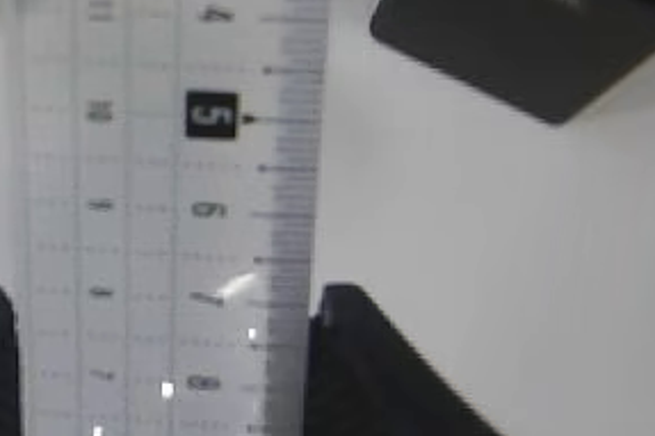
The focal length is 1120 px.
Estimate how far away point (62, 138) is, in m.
0.11
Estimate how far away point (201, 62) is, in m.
0.11
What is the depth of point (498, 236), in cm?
37.5
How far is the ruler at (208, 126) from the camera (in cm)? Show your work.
Physical size ≈ 3.1 cm
Endpoints: (17, 126), (320, 126)
Size in pixels = 320 − 17 = 303 px
Depth = focal length × physical size / size in pixels = 1120 × 3.1 / 303 = 11.5 cm
